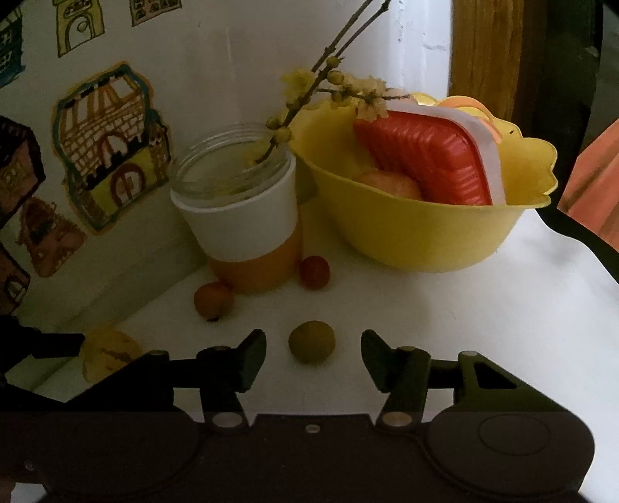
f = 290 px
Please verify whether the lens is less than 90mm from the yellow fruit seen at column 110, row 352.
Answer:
no
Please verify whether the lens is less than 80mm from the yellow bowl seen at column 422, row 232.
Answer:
no
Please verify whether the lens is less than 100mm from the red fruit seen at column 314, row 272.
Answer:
no
